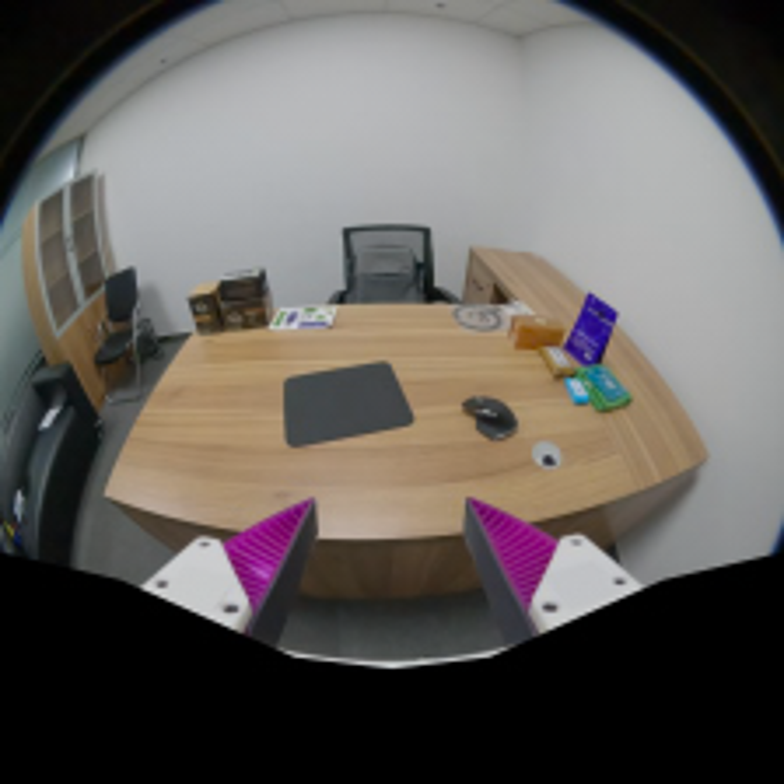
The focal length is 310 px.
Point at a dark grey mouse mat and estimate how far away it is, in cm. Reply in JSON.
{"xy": [341, 407], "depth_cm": 63.1}
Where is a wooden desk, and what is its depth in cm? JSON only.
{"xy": [246, 449], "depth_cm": 54.3}
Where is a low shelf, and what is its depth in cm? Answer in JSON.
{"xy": [236, 306], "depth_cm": 80.5}
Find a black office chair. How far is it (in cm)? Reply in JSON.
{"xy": [383, 267], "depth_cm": 127.8}
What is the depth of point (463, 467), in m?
0.533
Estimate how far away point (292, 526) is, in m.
0.126
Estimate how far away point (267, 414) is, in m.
0.612
